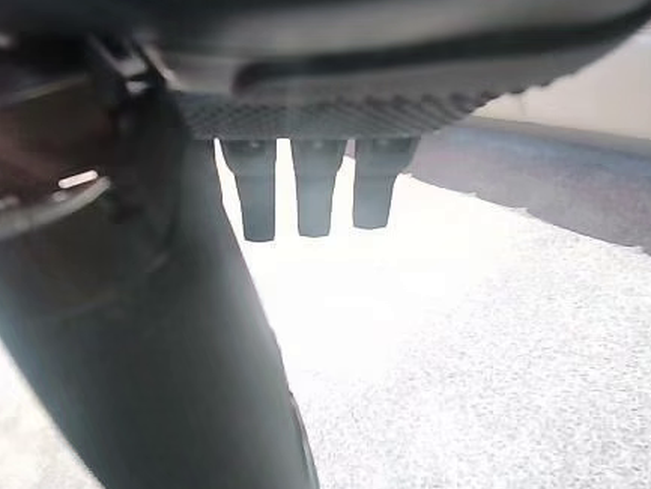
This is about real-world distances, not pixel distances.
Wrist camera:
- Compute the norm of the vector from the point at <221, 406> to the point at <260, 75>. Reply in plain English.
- The point at <221, 406> and the point at <260, 75> sit about 4.5 centimetres from each other.
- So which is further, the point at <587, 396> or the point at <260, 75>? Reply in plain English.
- Of the pair the point at <587, 396> and the point at <260, 75>, the one farther out is the point at <587, 396>.
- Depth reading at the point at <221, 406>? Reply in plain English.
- The range from the camera to the point at <221, 406> is 6.3 centimetres.
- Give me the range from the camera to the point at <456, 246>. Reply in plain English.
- From the lens, the point at <456, 246> is about 74.8 centimetres away.
